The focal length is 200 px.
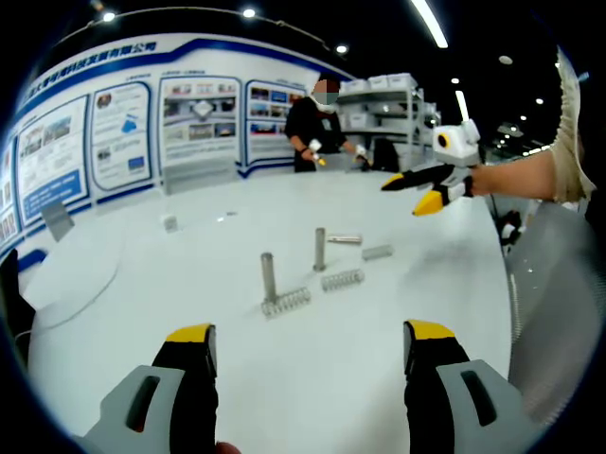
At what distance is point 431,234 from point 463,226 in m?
0.166

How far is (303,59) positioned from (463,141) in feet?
10.205

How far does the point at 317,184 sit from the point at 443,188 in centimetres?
71.4

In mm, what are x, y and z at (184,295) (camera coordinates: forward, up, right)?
(205, -78, -151)

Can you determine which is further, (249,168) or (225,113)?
(249,168)

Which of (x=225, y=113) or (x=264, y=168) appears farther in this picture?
(x=264, y=168)

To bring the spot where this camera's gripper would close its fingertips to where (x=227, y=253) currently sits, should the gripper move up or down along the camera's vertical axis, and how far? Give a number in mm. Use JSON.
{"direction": "up", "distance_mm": 24}

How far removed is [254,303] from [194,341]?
13.4 cm

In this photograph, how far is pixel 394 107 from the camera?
255.1cm

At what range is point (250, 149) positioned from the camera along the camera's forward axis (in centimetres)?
220.5

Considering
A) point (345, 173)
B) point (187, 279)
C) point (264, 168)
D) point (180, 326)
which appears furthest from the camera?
point (264, 168)

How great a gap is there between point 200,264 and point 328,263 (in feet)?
0.632

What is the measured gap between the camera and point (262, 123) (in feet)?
7.173

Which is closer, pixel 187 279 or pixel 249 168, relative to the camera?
pixel 187 279

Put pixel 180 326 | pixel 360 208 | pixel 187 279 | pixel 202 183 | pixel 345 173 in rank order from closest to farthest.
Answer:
pixel 180 326
pixel 187 279
pixel 360 208
pixel 202 183
pixel 345 173

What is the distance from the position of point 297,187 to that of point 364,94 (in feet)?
7.664

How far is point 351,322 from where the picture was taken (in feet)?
0.595

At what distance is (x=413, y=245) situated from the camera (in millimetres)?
333

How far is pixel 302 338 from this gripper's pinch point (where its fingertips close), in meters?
0.062

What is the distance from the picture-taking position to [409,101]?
1.742 metres

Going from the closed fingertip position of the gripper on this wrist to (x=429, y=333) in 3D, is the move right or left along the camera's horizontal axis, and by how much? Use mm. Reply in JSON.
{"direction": "right", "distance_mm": 61}

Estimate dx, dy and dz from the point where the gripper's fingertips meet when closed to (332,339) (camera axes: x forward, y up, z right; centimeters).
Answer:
(4.7, -3.8, 2.0)

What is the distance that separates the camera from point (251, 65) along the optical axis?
175.5 centimetres

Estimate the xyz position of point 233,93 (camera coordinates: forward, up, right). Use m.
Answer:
(1.783, 1.586, -0.839)

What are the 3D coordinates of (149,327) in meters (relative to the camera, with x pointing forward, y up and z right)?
(0.147, -0.103, -0.169)

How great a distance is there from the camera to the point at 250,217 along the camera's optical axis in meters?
0.471

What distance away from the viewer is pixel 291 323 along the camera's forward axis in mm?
181
